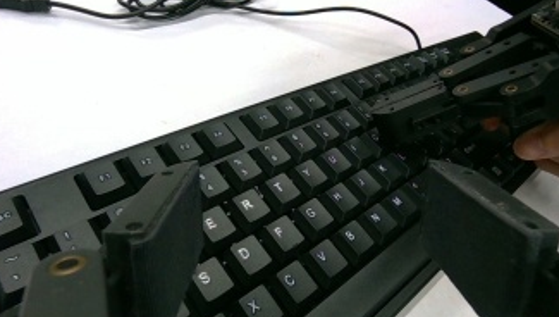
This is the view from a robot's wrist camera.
From where the picture was taken, the spot at (379, 309) is about 0.16 m away.
Of the spot at (272, 2) and the spot at (372, 69), nearest the camera position is the spot at (372, 69).
The camera depth at the spot at (298, 24) is 0.33 m.
